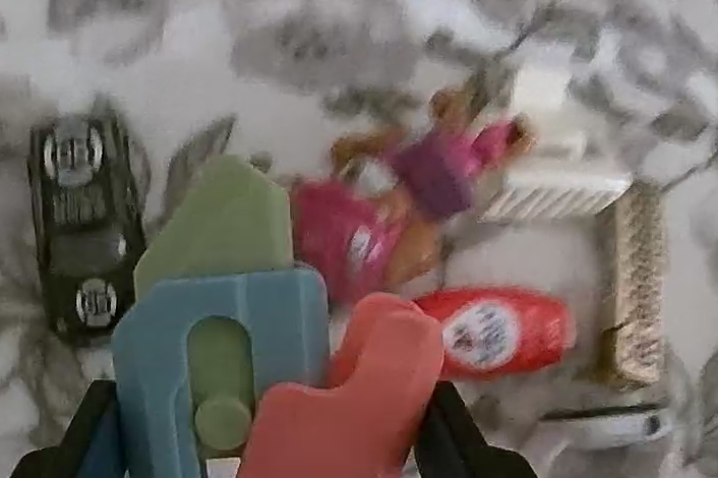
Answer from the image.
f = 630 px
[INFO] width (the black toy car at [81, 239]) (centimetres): 3.2
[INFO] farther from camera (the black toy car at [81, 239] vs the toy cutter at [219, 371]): black toy car
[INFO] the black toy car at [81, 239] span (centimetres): 6.6
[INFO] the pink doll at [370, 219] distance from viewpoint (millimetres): 165
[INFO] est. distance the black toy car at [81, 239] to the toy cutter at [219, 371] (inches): 3.1
